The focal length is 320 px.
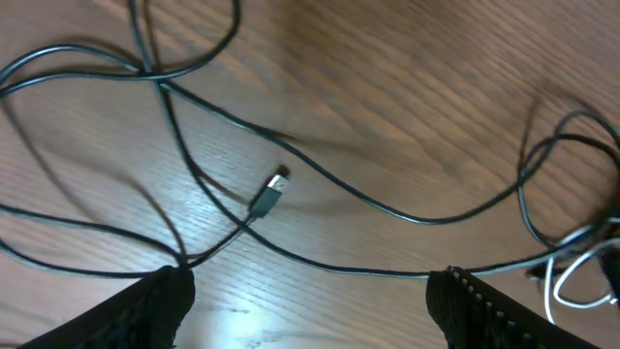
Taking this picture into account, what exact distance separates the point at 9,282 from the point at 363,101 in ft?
1.037

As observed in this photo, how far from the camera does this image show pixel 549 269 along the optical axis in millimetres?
304

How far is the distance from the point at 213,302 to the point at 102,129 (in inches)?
6.55

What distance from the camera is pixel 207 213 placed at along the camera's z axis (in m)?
0.253

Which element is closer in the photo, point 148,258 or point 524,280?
point 148,258

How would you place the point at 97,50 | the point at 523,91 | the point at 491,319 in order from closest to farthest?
1. the point at 491,319
2. the point at 97,50
3. the point at 523,91

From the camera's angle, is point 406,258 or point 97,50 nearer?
point 97,50

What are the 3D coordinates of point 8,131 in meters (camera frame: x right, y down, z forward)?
(-0.216, -0.031, 0.221)

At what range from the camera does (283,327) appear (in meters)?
0.288

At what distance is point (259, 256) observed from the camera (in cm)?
26.7

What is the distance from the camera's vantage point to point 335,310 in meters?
0.290

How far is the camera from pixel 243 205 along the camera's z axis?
254mm

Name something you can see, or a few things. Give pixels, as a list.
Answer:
- black cables (417, 222)

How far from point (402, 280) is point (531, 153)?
0.521 feet

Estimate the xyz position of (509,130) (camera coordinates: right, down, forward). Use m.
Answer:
(0.166, -0.038, 0.263)

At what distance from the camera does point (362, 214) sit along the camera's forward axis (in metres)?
0.268

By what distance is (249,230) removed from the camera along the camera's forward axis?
0.259 metres

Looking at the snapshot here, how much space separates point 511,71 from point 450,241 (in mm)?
152
